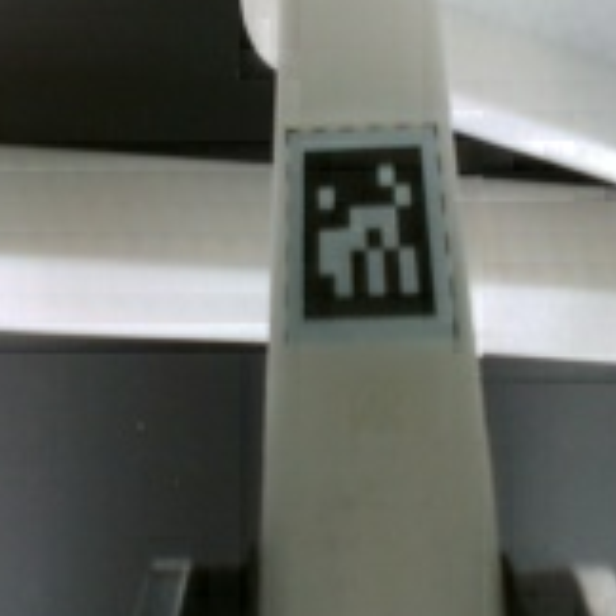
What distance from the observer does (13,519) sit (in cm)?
31.8

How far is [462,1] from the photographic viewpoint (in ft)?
0.595

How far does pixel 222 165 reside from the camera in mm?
210

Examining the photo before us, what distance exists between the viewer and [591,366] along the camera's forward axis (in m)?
0.258

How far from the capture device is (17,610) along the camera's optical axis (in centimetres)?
36.0

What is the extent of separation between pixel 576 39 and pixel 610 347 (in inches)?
2.46

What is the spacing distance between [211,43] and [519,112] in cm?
9.9

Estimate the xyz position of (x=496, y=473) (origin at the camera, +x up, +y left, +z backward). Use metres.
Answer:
(-0.046, -0.093, -0.294)

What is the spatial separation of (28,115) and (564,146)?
0.178m

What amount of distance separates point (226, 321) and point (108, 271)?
38mm

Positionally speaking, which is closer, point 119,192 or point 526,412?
point 119,192

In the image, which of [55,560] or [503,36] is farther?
[55,560]

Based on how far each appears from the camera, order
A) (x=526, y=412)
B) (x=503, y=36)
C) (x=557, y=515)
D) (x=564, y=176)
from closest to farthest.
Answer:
(x=503, y=36) → (x=564, y=176) → (x=526, y=412) → (x=557, y=515)

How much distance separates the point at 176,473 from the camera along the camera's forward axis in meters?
0.297

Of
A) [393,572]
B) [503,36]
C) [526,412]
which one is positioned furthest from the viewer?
[526,412]

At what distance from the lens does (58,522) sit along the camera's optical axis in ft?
1.044

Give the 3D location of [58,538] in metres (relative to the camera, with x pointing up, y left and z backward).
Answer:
(-0.068, 0.131, -0.325)

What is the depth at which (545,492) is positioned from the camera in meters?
0.301

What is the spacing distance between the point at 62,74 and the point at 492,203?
14.4 cm

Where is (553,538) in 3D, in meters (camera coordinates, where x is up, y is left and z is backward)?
(-0.070, -0.132, -0.320)

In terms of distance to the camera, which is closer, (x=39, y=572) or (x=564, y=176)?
(x=564, y=176)

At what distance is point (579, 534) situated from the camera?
0.318 m

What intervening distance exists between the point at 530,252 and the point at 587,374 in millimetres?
85
